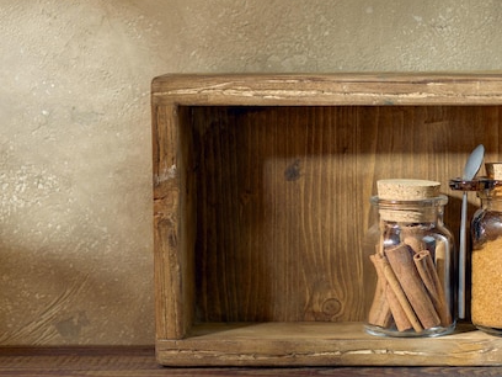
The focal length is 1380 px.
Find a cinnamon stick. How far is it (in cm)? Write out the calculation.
Position in the image: (412, 283)
Opposite edges: (394, 247), (432, 327)
Size in pixels = sqrt((432 - 394)^2 + (327 - 247)^2) = 89 px
Actual size: about 5.6 cm
Distance = focal length * actual size / size in pixels = 1380 * 5.6 / 89 = 86.8 cm
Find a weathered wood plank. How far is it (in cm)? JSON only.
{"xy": [382, 90], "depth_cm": 86.6}
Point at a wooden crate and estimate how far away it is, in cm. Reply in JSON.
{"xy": [315, 213], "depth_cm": 92.6}
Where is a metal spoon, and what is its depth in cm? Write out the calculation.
Position in the image: (466, 175)
Opposite edges: (458, 316), (476, 145)
Size in pixels = sqrt((476 - 458)^2 + (316 - 145)^2) = 172 px
Actual size: about 11.0 cm
Distance = focal length * actual size / size in pixels = 1380 * 11.0 / 172 = 88.3 cm
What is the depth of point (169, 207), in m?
0.869
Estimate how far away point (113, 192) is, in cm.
93.0
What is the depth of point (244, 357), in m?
0.874
